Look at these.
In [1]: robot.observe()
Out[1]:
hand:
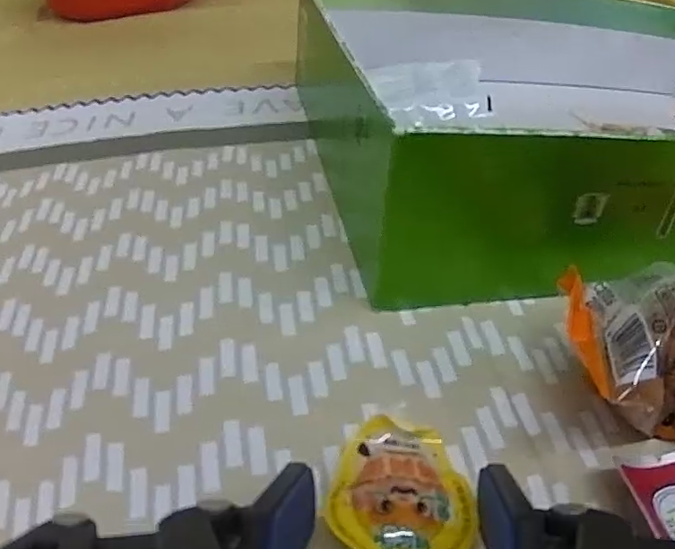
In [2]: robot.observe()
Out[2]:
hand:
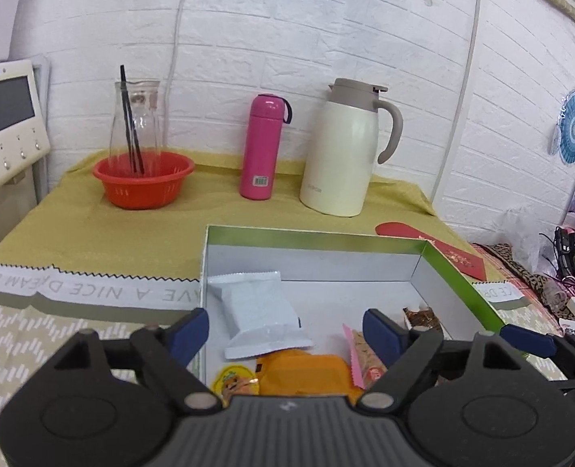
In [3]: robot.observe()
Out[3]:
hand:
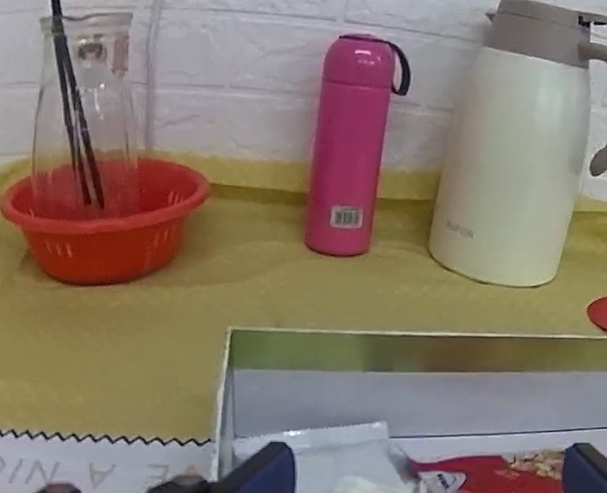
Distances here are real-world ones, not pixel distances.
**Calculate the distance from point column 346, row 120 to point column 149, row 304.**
8.9 inches

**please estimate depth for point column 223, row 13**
21.3 inches

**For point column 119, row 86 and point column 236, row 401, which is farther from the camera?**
Point column 119, row 86

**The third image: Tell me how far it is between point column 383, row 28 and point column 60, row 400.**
17.0 inches

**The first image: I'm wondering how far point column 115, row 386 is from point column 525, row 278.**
5.7 inches

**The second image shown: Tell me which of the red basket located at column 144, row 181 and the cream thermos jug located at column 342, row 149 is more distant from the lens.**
The cream thermos jug

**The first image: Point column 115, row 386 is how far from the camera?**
7.8 inches

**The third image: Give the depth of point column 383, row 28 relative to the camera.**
21.6 inches

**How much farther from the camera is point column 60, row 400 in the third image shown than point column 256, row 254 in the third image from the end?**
2.8 inches

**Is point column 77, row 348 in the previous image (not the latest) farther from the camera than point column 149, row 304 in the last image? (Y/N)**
N

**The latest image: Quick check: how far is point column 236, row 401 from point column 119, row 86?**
11.2 inches

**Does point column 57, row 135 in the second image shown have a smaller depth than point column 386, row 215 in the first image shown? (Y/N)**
N

